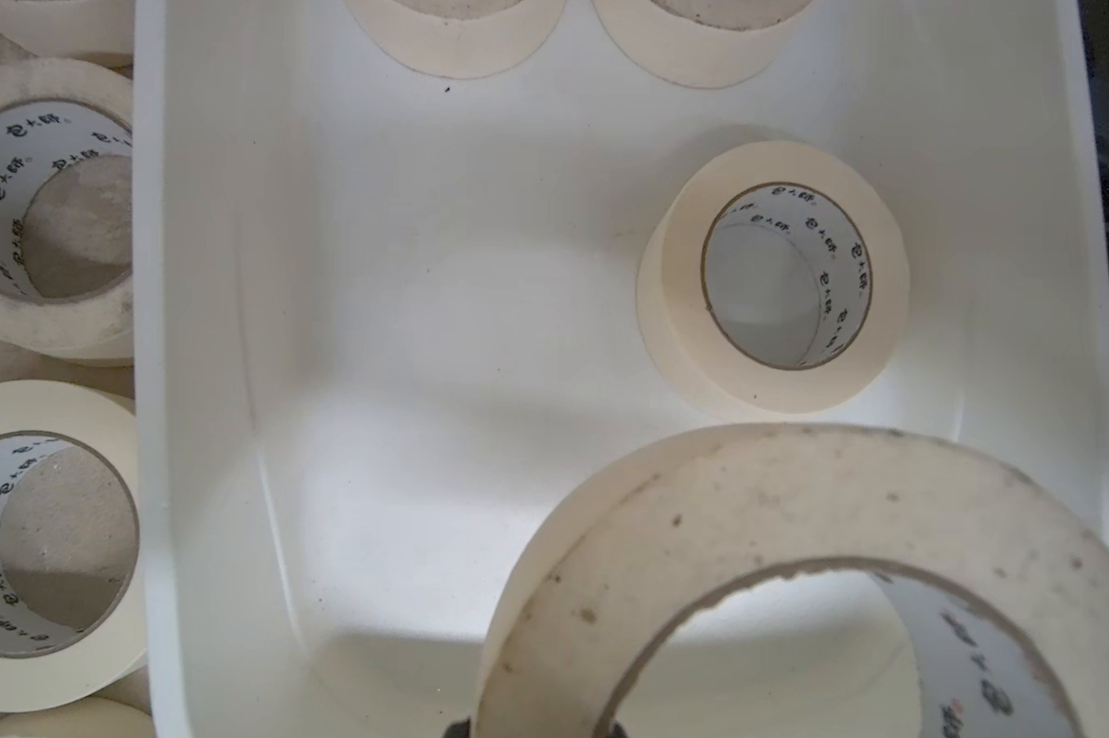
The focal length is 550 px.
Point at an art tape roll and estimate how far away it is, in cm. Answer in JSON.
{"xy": [39, 114], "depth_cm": 22.5}
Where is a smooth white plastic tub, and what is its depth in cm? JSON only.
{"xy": [394, 370], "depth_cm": 25.8}
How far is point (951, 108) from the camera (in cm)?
24.9
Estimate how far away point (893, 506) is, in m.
0.080
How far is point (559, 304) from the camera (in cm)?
27.0
